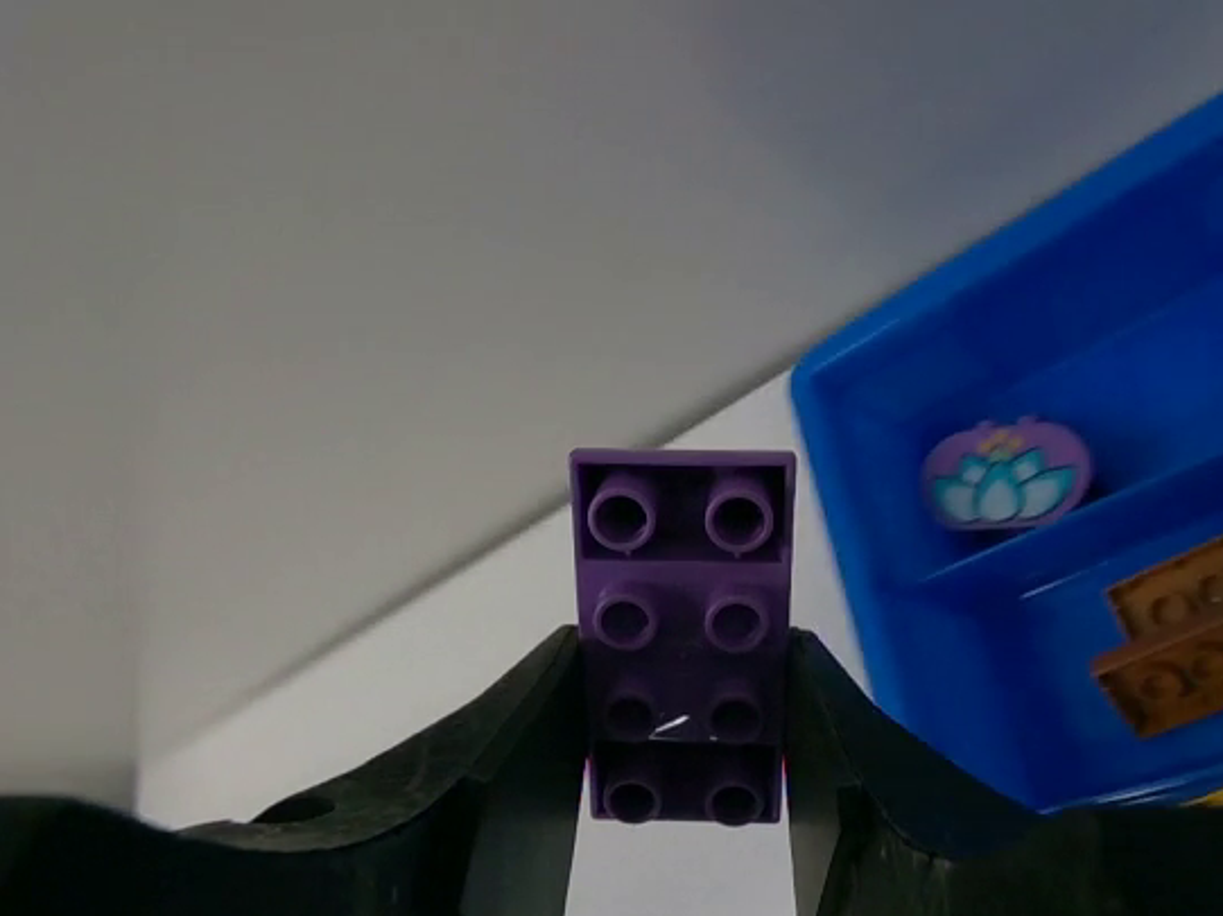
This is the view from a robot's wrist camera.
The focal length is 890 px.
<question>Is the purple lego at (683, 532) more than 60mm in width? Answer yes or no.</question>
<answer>No.</answer>
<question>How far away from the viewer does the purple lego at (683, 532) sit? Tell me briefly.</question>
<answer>Maybe 128mm.</answer>
